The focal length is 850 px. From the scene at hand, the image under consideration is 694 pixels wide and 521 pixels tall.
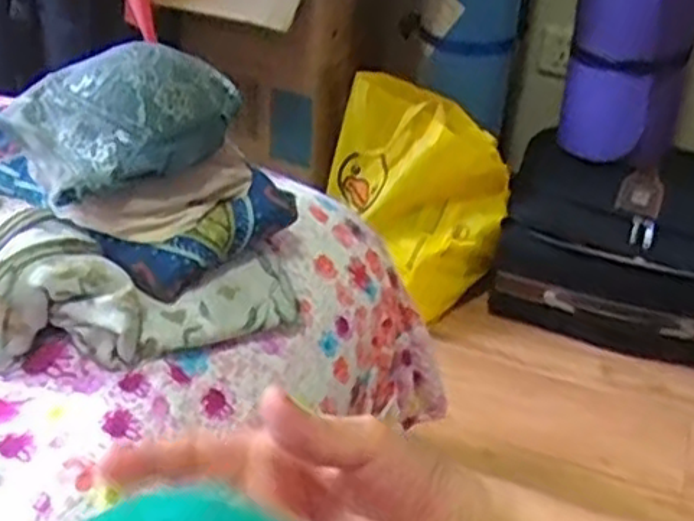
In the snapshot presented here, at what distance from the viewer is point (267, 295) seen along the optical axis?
73.3 centimetres

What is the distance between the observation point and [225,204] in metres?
0.74

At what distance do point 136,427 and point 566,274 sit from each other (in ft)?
3.15

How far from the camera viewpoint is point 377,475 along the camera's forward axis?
357 millimetres

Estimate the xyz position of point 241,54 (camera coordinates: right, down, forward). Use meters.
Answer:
(-0.181, -0.355, 1.468)

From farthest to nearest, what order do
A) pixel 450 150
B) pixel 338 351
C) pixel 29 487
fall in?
pixel 450 150 > pixel 338 351 > pixel 29 487

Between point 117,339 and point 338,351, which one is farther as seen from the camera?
point 338,351

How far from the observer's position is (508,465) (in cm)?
127.0

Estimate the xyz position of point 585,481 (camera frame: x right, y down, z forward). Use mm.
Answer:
(346, 321, 1231)

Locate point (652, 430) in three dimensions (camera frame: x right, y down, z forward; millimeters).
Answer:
(471, 262, 1299)

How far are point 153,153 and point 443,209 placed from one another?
0.92 meters

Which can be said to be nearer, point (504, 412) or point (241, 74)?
point (504, 412)

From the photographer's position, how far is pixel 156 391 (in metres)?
0.65

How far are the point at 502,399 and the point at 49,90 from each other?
0.88 meters

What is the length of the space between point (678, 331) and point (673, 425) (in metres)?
0.16

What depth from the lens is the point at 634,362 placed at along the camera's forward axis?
1410 mm

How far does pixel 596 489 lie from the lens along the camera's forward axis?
4.013 ft

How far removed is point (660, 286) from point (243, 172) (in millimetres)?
852

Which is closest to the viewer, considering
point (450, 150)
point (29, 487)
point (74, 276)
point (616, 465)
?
point (29, 487)

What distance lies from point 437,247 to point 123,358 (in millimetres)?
874

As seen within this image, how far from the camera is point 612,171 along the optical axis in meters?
1.47

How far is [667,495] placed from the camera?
3.949 ft
